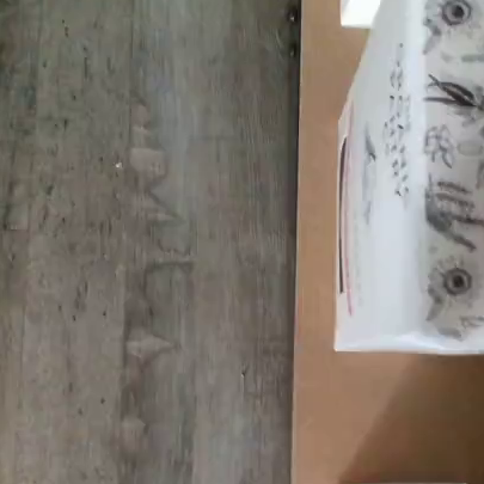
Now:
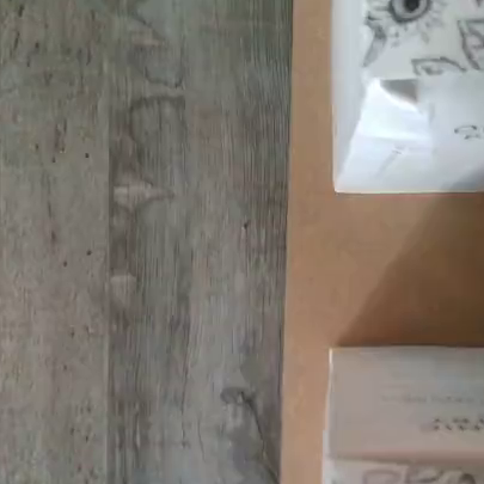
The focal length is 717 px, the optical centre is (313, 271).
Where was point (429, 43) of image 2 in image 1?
[471, 308]
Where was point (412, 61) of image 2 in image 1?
[461, 318]
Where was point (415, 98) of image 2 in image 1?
[460, 338]
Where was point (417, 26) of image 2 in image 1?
[463, 297]
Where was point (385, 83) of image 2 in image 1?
[440, 329]
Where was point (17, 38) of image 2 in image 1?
[46, 213]
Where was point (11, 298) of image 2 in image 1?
[28, 444]
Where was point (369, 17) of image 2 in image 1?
[431, 289]
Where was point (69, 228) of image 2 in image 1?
[86, 379]
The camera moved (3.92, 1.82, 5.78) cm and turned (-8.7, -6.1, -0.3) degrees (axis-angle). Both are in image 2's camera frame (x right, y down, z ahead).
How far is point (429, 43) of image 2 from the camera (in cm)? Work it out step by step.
In image 1: (471, 308)
Lens distortion: small
Without the rotation = (471, 308) rotated by (8.7, 6.1, 0.3) degrees = (554, 199)
Disparity in y = 199 - 43 = 156 px
Pixels from centre = 199 - 271 = -72 px
Depth = (focal length × move down - pixels from centre × move ahead) / disparity = (717 × 1.82 - (-72) × 5.78) / 156 = (1304.94 - (-416.16)) / 156 = 1721.1 / 156 = 11.0 cm
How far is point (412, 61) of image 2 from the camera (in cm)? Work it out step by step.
In image 1: (461, 318)
Lens distortion: small
Without the rotation = (461, 318) rotated by (8.7, 6.1, 0.3) degrees = (543, 210)
Disparity in y = 210 - 61 = 149 px
Pixels from centre = 210 - 271 = -61 px
Depth = (focal length × move down - pixels from centre × move ahead) / disparity = (717 × 1.82 - (-61) × 5.78) / 149 = (1304.94 - (-352.58)) / 149 = 1657.52 / 149 = 11.1 cm
